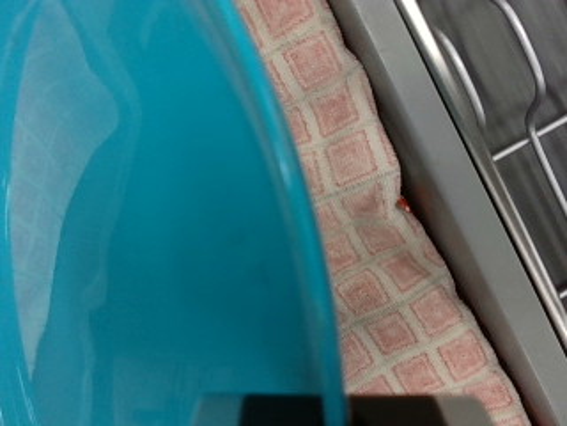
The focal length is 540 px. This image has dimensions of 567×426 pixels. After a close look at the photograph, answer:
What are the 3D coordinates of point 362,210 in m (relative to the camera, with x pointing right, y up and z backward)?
(0.029, 0.001, -0.229)

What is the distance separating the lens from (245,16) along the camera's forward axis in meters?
0.212

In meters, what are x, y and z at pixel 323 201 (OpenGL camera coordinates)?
(0.013, 0.004, -0.226)

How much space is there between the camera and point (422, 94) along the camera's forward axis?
0.665 feet

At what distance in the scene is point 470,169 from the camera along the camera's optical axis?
0.208 m

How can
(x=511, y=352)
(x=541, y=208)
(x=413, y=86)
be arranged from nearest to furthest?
(x=413, y=86)
(x=511, y=352)
(x=541, y=208)

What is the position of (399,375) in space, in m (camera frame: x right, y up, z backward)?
(0.048, -0.073, -0.244)

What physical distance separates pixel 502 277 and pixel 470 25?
0.142m

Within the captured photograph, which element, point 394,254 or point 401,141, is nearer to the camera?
point 401,141

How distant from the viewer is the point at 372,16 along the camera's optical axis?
0.198m

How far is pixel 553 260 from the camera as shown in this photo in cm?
30.2

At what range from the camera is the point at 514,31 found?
28.7 centimetres

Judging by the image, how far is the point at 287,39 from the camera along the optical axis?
0.212 metres

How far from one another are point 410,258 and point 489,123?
0.330ft

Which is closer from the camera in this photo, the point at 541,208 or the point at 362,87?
the point at 362,87

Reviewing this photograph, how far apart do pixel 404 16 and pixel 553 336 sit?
0.139m

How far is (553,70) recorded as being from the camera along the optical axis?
0.290 m

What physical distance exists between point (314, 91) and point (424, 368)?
13.0 centimetres

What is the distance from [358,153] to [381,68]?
0.035m

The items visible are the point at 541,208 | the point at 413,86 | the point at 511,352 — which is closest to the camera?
the point at 413,86

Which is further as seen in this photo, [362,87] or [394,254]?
[394,254]

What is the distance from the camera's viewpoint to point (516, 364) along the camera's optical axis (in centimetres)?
23.3
